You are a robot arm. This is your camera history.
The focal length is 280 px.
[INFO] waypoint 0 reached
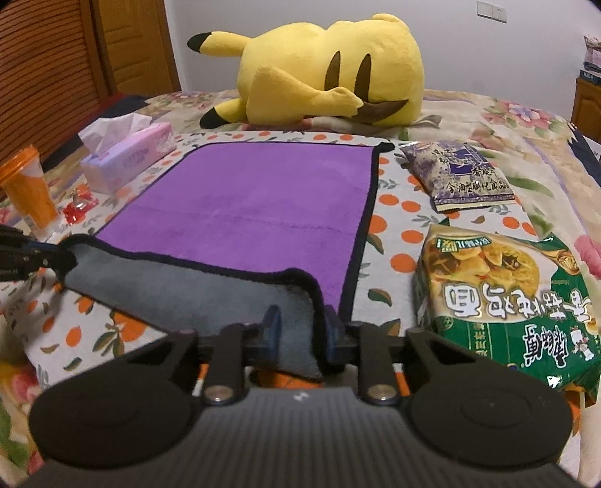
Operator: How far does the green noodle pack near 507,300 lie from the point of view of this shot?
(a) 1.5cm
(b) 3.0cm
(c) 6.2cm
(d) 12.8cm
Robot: d
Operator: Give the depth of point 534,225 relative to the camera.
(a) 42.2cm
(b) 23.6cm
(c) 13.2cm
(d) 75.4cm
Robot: b
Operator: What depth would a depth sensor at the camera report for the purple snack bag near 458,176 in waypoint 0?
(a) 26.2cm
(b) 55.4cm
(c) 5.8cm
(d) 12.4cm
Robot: a
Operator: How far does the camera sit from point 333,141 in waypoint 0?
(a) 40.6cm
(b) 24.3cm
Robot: a
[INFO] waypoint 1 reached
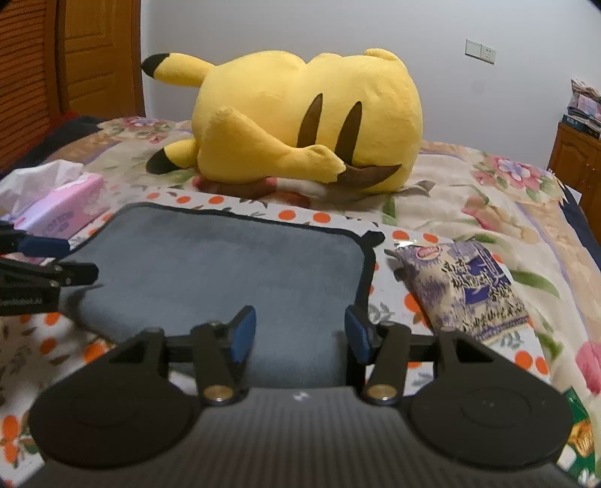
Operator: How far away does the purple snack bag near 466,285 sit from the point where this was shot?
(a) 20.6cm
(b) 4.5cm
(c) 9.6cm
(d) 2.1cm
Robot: a
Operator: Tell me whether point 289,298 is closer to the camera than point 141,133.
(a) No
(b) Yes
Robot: b
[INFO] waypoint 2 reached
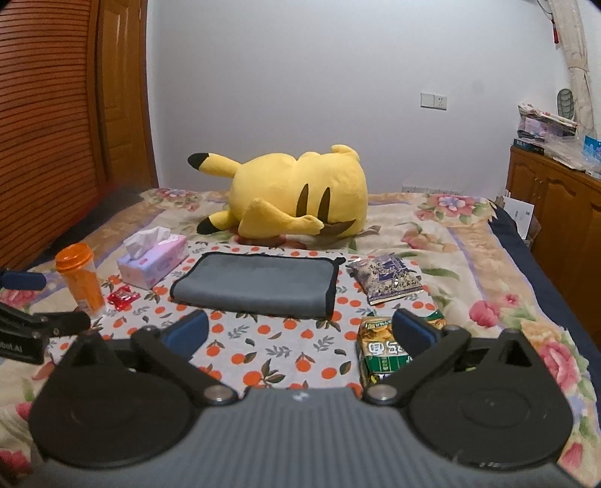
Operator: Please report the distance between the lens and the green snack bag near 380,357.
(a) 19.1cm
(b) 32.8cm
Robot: b
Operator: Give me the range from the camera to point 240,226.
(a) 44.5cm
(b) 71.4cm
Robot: b
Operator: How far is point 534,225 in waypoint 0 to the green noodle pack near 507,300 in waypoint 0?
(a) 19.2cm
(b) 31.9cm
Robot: a
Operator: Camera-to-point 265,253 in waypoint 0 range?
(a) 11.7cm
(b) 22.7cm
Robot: b
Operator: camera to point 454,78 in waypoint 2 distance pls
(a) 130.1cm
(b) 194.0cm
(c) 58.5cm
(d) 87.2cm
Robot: a
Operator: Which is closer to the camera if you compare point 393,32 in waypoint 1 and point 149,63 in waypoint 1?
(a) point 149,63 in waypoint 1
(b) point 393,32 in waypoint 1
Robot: a
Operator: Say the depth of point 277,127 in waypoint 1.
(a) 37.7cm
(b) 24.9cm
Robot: a
